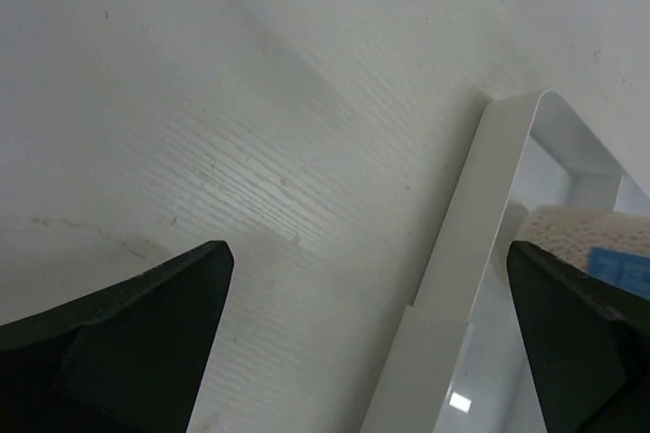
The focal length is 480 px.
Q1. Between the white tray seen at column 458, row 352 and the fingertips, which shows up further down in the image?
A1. the white tray seen at column 458, row 352

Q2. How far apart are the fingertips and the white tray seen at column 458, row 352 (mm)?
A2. 79

